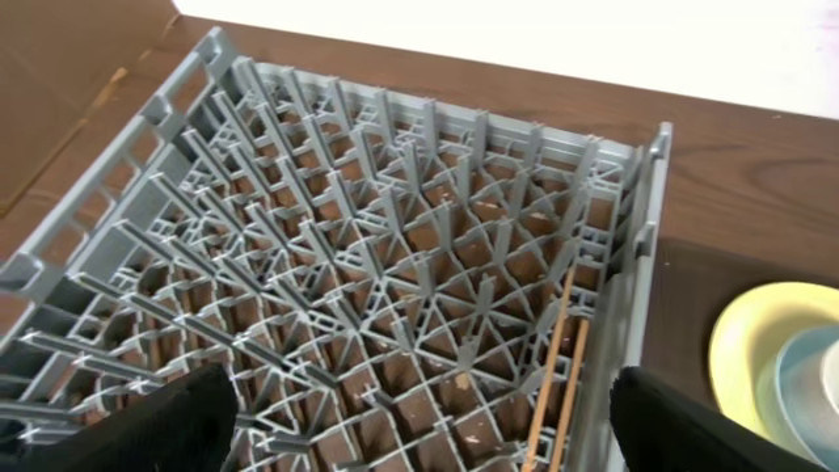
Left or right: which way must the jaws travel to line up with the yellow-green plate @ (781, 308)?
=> Right
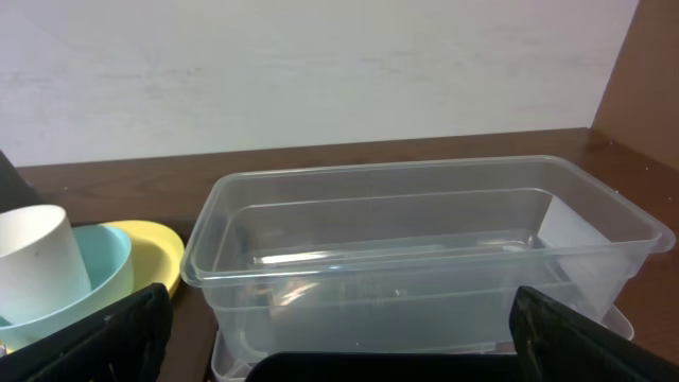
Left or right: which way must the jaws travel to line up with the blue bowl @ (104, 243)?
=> Left
